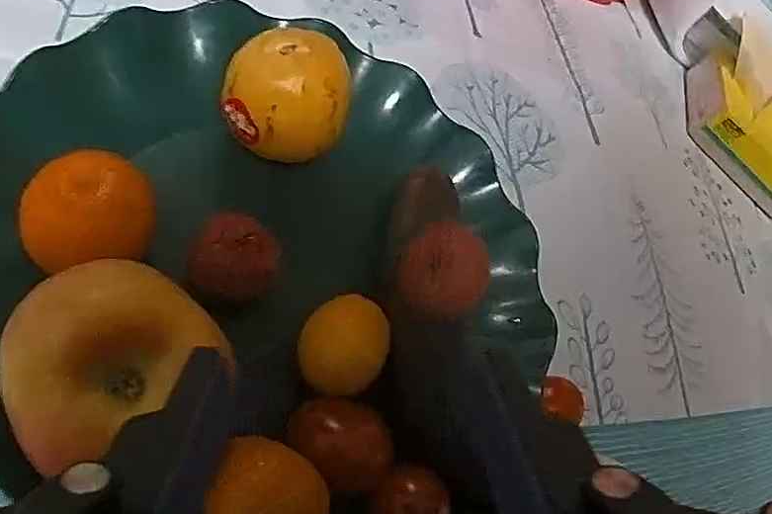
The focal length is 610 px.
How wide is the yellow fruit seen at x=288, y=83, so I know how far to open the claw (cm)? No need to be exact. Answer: roughly 5 centimetres
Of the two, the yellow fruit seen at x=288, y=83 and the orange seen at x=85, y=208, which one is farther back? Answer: the yellow fruit
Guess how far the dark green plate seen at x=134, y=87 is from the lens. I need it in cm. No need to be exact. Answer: roughly 23 centimetres
